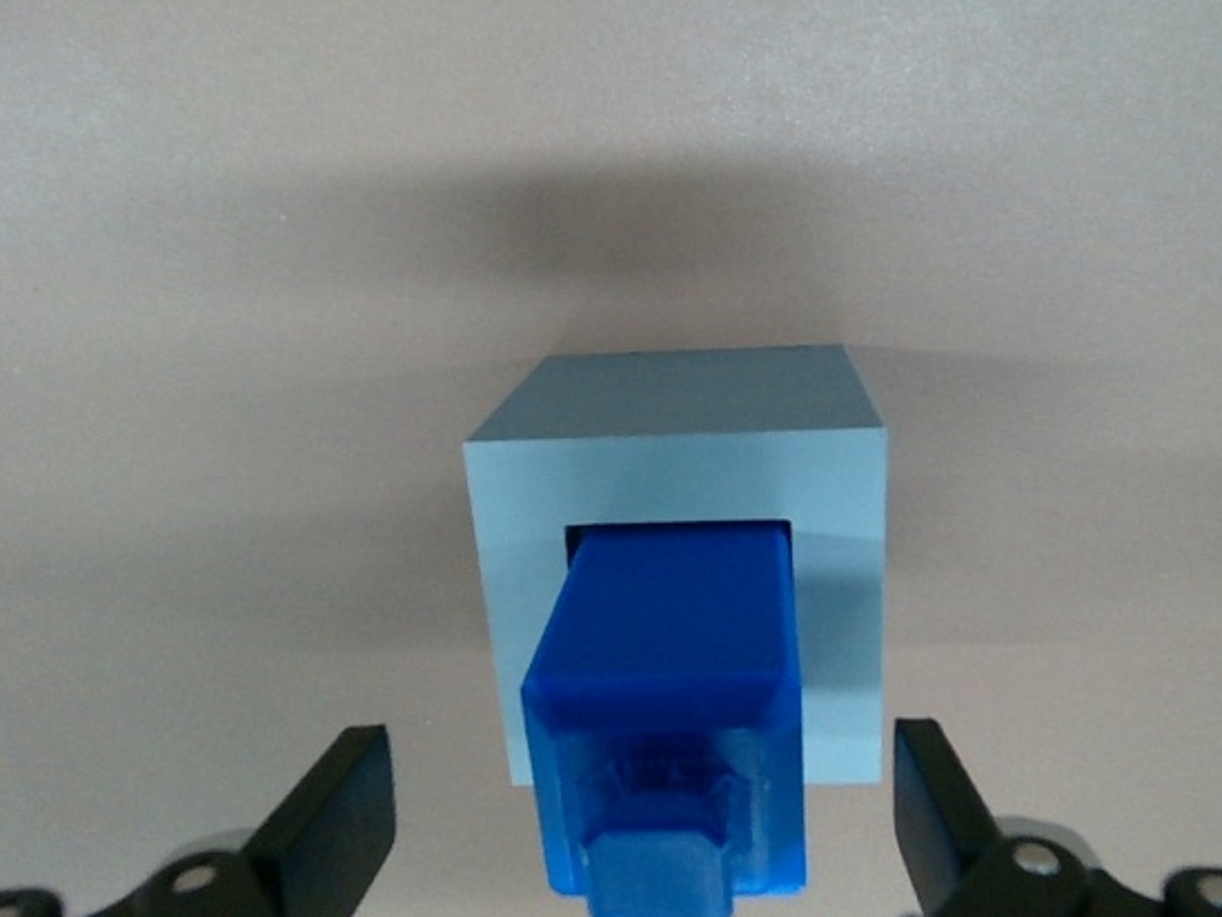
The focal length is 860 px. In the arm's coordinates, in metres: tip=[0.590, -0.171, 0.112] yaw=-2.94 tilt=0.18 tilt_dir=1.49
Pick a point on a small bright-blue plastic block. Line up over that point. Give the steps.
Small bright-blue plastic block: at (662, 699)
Going straight down, the gripper lands at: (650, 716)
Gap right in the image ≈ 0.005 m
Gap up in the image ≈ 0.013 m
Image right, in the arm's axes = (cos(yaw), sin(yaw)) = (cos(-2.94), sin(-2.94)) = (-0.980, -0.200)
Image up, in the arm's axes = (-sin(yaw), cos(yaw)) = (0.200, -0.980)
Move = gap right × image right + gap up × image up = 0.005 × (-0.980, -0.200) + 0.013 × (0.200, -0.980) = (-0.002, -0.014) m
New position = tip + move = (0.590, -0.171) + (-0.002, -0.014) = (0.588, -0.185) m
Distance to move = √((-0.002)² + (-0.014)²) = 0.014 m
Already lined up (within 0.02 m)? 0.014 < 0.02, so yes
